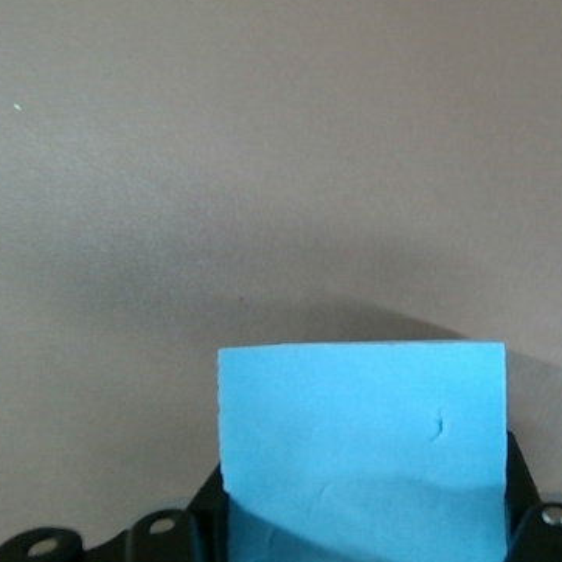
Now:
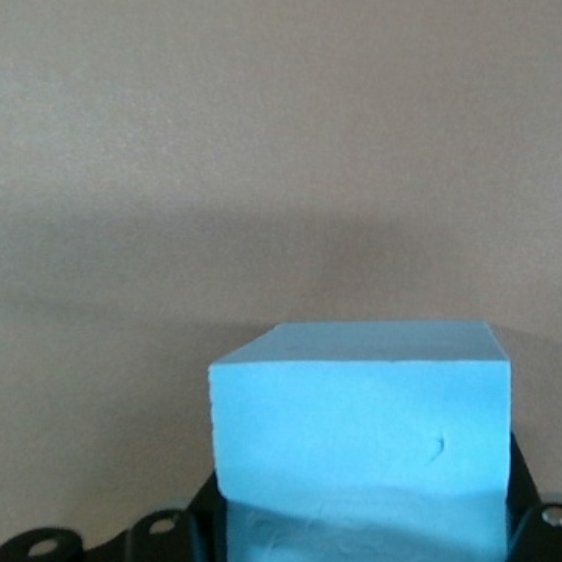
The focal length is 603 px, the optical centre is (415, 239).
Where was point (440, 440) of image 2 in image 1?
moved
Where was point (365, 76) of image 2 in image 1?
[87, 469]
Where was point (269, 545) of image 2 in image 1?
moved
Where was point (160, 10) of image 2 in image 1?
out of view
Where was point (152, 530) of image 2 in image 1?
on the gripper
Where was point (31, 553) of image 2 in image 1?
on the gripper
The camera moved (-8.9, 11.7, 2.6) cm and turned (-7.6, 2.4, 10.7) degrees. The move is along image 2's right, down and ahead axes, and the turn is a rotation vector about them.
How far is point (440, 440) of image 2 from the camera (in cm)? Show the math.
Same point in image 1: it moved, so can't triangulate
Depth by eye ≈ 11.5 cm
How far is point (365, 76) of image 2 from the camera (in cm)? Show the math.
Same point in image 1: (87, 469)
Lens distortion: small
Corrected for the turn = (87, 469) rotated by (7.6, -2.4, -10.7) degrees = (110, 442)
Disparity in y = 442 - 76 = 366 px
Pixels from centre = 442 - 239 = 203 px
Depth = (focal length * move down - pixels from centre * move ahead) / disparity = (603 * 11.7 - 203 * 2.6) / 366 = (7055.1 - 527.8) / 366 = 6527.3 / 366 = 17.8 cm
